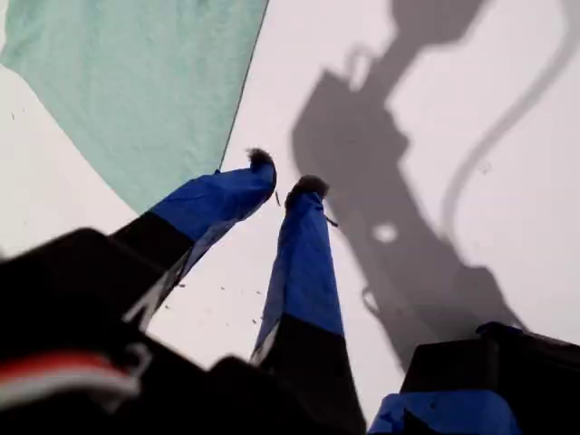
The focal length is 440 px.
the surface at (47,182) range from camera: 0.411 m
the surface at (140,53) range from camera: 0.310 m
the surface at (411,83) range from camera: 0.233 m
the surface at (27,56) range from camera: 0.367 m
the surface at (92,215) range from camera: 0.399 m
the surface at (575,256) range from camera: 0.217 m
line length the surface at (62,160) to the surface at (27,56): 0.087 m
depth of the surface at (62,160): 0.390 m
